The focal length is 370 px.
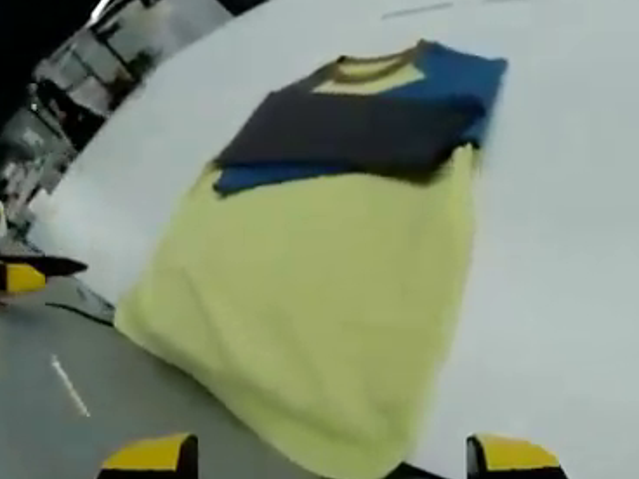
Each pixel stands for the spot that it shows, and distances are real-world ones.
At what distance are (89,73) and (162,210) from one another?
19.356 ft

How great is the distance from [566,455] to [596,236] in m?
0.124

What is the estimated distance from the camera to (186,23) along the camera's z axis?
2958 mm

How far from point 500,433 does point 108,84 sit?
6.347 meters

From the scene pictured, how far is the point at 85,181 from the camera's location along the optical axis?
1.023 m

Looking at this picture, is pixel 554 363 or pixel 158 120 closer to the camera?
pixel 554 363

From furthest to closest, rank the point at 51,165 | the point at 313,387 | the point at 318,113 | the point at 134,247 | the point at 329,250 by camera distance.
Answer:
1. the point at 51,165
2. the point at 134,247
3. the point at 318,113
4. the point at 329,250
5. the point at 313,387

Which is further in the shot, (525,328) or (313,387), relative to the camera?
(313,387)

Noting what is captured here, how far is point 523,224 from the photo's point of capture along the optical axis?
20.3cm

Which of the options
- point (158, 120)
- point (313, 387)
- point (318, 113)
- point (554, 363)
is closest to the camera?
point (554, 363)

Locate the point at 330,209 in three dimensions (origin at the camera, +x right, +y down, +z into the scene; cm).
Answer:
(0.9, -2.5, 29.8)

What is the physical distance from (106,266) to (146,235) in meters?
0.102

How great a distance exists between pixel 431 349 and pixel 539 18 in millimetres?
420

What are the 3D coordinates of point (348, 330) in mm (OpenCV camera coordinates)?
(18, 56, 223)

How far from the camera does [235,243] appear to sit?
0.338 meters

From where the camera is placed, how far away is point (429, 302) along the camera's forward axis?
20.6 centimetres

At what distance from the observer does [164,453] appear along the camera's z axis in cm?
8.1

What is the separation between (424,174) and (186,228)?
0.899ft

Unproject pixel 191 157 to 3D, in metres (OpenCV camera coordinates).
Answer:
(-0.198, -0.131, 0.542)

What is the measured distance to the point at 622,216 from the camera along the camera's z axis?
0.167m

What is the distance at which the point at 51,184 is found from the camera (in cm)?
438.6

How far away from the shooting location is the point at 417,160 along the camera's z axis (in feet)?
0.877

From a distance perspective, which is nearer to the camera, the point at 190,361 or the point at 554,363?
the point at 554,363
